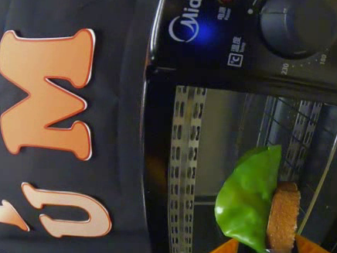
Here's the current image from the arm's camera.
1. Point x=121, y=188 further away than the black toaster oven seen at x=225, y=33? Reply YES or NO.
YES
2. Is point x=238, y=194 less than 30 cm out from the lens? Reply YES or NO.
YES
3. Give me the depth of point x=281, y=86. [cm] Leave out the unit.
10.1
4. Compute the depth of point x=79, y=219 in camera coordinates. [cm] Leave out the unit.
80.4
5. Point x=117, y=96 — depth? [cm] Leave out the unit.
62.4
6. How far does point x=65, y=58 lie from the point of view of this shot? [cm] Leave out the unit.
58.2
